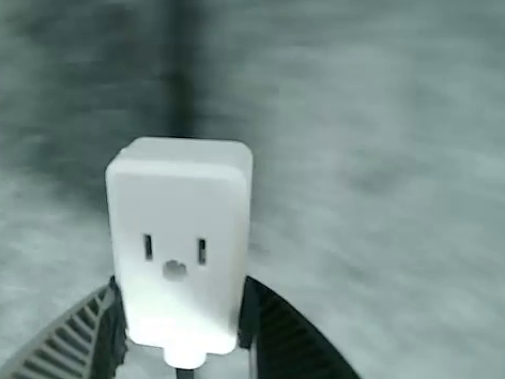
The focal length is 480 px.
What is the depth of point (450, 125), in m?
0.121
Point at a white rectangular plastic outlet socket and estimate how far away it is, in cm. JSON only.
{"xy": [178, 191], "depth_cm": 9.6}
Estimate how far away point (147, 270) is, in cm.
10.5
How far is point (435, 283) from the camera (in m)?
0.139
